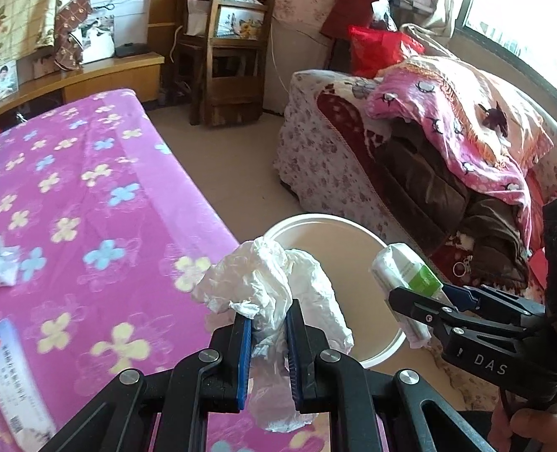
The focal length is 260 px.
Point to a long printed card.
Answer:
(16,380)

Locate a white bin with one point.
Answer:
(379, 349)

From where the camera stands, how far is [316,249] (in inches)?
19.33

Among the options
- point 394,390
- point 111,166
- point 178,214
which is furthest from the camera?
point 111,166

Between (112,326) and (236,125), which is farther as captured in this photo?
(236,125)

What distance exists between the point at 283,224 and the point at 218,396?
35.5cm

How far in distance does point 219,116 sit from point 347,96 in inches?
33.72

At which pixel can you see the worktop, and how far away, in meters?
[74,205], 0.243 meters

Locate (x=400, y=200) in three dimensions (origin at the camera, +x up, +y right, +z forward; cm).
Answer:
(6.5, 28.6, 55.7)

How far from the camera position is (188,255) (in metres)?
0.237

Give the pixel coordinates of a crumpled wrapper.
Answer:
[3,262]

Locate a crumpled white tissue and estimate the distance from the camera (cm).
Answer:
[271, 281], 11.0 cm

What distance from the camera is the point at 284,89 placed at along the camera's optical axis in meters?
1.437

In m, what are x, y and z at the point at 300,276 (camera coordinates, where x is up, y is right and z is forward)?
(-0.024, 0.011, 0.123)

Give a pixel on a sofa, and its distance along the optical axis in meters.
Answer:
(325, 156), 0.792 meters

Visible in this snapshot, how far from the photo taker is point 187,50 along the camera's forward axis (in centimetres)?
110.9

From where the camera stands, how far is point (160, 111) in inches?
55.28

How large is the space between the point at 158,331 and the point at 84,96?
1331mm

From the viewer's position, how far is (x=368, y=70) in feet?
2.564

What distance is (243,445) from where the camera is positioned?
133 mm

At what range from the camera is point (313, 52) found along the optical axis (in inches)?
51.41

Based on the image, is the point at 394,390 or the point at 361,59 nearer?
the point at 394,390

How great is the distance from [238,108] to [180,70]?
50.8 centimetres
